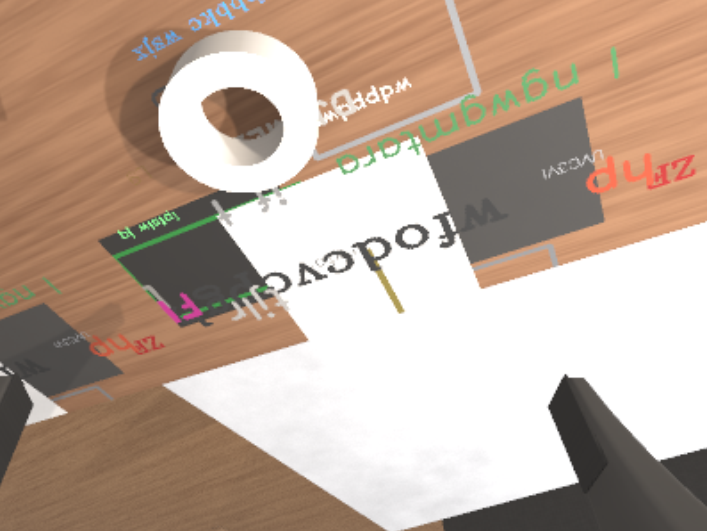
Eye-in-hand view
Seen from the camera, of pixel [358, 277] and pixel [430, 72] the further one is pixel [358, 277].
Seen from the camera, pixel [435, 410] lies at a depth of 35.7 cm.
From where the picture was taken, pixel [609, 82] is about 20.6 cm away.
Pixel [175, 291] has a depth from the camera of 26.7 cm.
